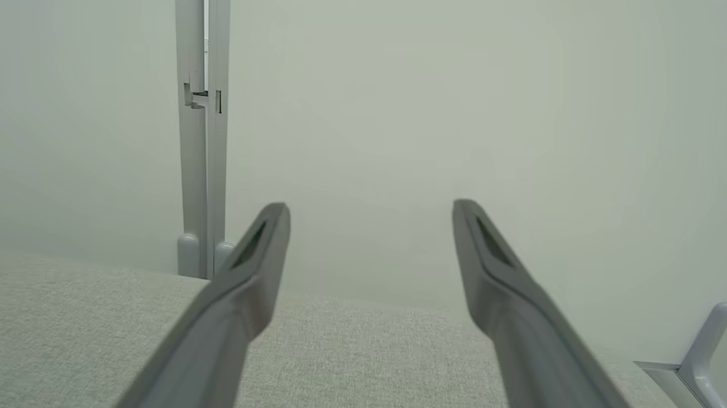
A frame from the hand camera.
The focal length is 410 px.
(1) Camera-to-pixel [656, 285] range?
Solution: Depth: 74.8 centimetres.
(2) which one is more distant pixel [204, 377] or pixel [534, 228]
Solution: The farther one is pixel [534, 228].
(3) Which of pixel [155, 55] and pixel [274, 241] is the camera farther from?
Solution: Pixel [155, 55] sits farther back.
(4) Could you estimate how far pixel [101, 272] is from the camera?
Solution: I'd say 41.2 centimetres.
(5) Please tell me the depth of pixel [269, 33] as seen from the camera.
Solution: Its depth is about 58.0 centimetres.
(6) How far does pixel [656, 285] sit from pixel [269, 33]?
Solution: approx 79.5 centimetres
